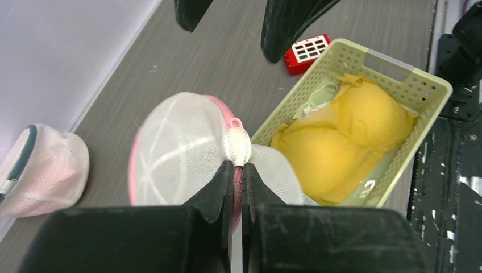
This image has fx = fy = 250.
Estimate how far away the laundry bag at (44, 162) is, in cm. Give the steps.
Actual span ≈ 17.0 cm
Opposite edges: (44, 124), (44, 213)
Apparent span = 213 − 124 = 89 px
Depth = focal length × actual span ÷ apparent span = 250 × 17.0 ÷ 89 = 47.8 cm
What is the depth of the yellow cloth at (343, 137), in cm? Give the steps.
Actual span ≈ 13.3 cm
Opposite edges: (317, 110), (373, 167)
Apparent span = √((373 − 317)² + (167 − 110)²) = 80 px
Depth = focal length × actual span ÷ apparent span = 250 × 13.3 ÷ 80 = 41.6 cm
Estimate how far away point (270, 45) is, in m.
0.119
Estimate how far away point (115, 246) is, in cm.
3.1
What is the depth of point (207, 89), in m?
0.566
